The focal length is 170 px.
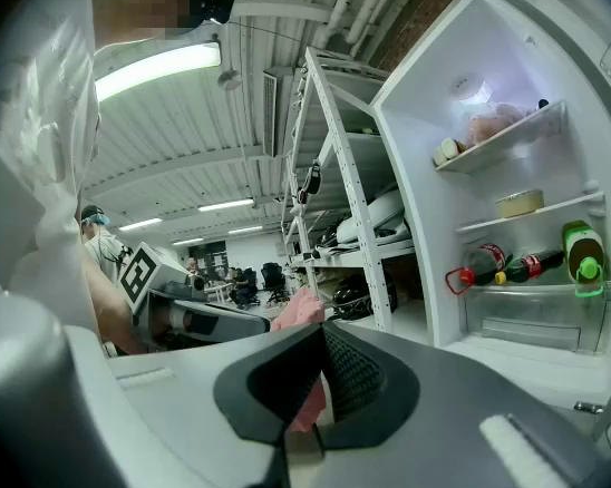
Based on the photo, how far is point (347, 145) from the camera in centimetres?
46.2

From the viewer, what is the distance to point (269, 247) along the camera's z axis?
454.8 cm

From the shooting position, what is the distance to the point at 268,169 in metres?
3.057

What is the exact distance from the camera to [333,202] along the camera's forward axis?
1.214m

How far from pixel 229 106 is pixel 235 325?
2415 millimetres

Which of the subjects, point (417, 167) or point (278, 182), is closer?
point (417, 167)

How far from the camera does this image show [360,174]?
83.2 cm

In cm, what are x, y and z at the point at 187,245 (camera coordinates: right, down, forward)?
(-339.2, 6.3, 441.6)

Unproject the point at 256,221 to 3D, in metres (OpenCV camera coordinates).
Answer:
(-1.265, -0.589, 4.320)

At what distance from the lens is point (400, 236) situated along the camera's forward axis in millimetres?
578

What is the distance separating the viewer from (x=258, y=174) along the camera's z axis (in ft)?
10.308

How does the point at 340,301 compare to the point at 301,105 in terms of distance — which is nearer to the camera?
the point at 301,105

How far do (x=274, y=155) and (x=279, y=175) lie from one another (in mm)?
954

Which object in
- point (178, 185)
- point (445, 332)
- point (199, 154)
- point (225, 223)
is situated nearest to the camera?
point (445, 332)

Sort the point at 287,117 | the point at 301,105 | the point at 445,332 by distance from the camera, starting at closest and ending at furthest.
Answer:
the point at 445,332 → the point at 301,105 → the point at 287,117

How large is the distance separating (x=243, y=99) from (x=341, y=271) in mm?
2223

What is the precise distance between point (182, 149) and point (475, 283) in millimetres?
3297

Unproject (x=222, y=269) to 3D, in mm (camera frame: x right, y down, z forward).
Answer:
(-2257, 681, 4381)

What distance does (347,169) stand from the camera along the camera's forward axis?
1.496 feet

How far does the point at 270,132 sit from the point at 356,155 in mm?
1789

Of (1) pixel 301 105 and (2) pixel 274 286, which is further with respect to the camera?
(2) pixel 274 286

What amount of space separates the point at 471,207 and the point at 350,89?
723mm

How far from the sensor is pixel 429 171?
1.296 feet
